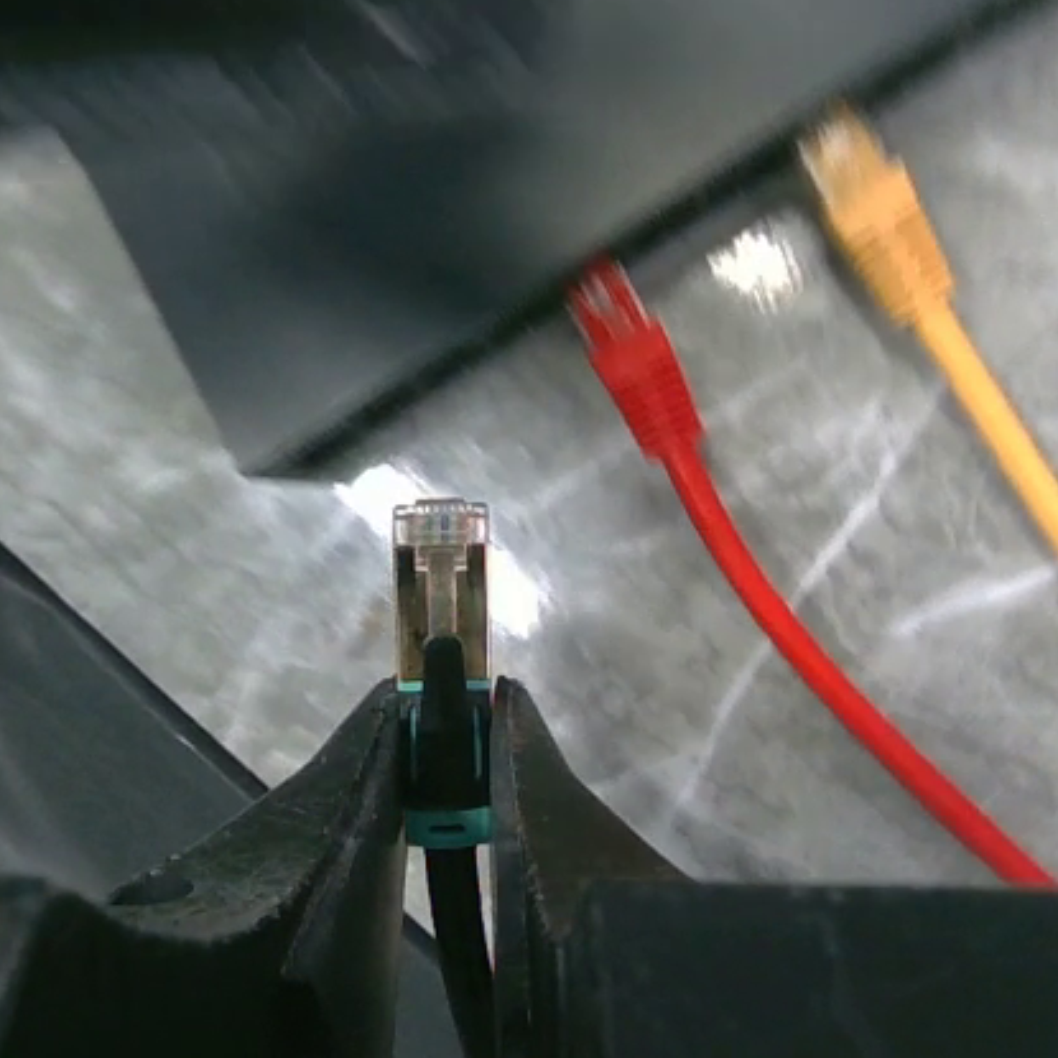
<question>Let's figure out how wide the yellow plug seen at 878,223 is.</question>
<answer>0.5 inches</answer>
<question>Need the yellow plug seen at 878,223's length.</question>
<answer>1.3 inches</answer>
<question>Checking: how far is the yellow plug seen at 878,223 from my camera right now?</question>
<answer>6.2 inches</answer>
